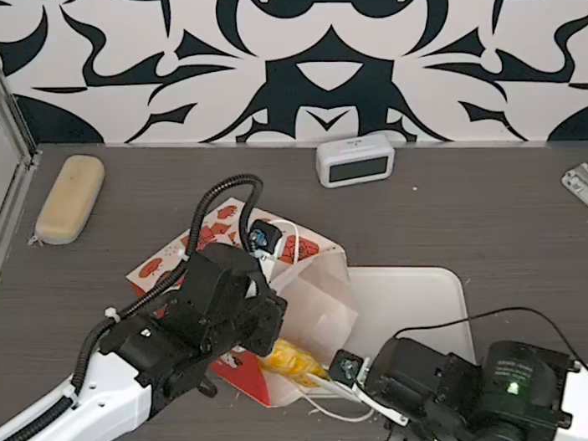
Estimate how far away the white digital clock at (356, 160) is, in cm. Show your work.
Endpoints: (315, 166), (398, 155)
Real size ≈ 15.3 cm
Size in pixels = sqrt((398 - 315)^2 + (166 - 155)^2) = 84 px
Focal length ≈ 630 px
Depth = focal length * real size / size in pixels = 630 * 15.3 / 84 = 114.8 cm
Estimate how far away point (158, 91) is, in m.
1.175
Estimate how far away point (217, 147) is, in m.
1.268
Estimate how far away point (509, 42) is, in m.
1.113
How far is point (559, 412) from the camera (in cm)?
47.2
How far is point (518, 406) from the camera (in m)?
0.482
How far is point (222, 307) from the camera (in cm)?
61.7
